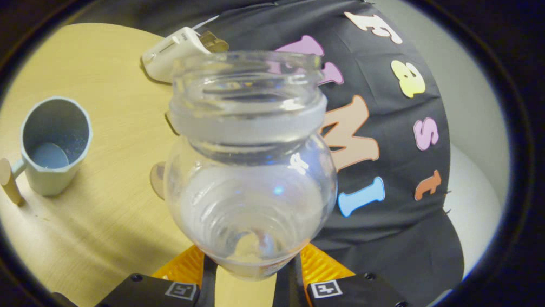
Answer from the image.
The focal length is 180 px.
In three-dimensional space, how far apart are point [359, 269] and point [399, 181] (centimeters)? Looks like 58.1 centimeters.
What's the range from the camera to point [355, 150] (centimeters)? I'd say 75.0 centimeters.
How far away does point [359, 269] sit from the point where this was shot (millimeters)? About 672 millimeters.
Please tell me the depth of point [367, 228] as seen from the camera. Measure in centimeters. Around 79.5 centimeters.
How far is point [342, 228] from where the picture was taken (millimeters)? It's 818 millimeters away.
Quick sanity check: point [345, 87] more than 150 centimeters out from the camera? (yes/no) No
